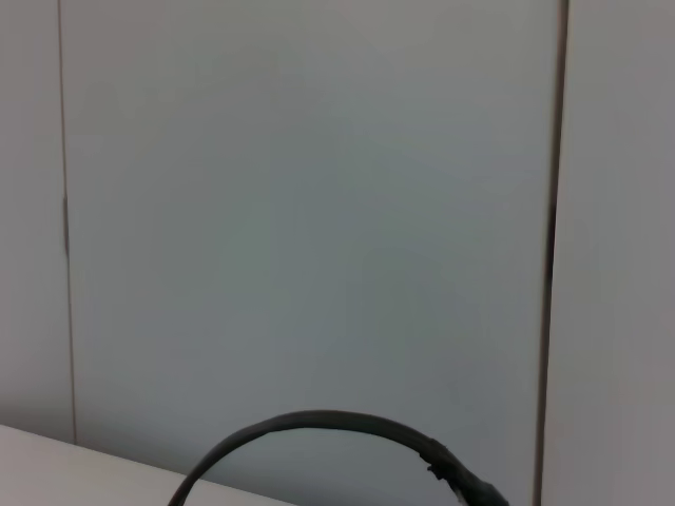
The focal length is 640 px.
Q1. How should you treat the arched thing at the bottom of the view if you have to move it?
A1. Hold it gently and avoid tugging or bending it sharply, as it may be a cable or be attached to something out of view.

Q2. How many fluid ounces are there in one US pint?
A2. 16 US fluid ounces

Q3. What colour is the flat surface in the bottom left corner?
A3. White or off-white

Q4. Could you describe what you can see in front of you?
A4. Most of my view is filled by plain, pale grey panels separated by narrow vertical gaps. A pale flat surface shows at the lower left, and a dark, curved, cable-like or handle-like shape arches up from the bottom edge.

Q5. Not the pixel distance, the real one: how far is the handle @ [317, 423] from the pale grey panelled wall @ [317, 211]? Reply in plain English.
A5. My estimate is 15.0 cm.

